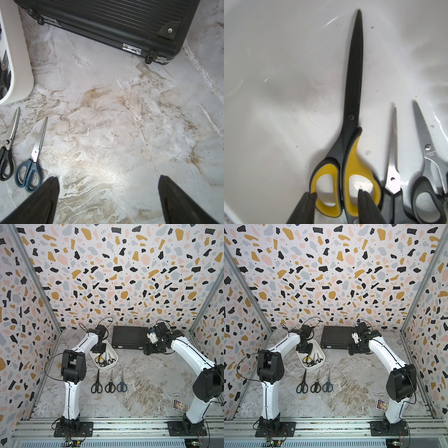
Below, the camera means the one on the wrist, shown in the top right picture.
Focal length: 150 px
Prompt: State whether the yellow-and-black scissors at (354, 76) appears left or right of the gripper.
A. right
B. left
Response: A.

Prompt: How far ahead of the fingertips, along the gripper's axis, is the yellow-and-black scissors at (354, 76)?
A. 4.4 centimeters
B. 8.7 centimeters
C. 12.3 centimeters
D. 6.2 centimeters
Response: D.

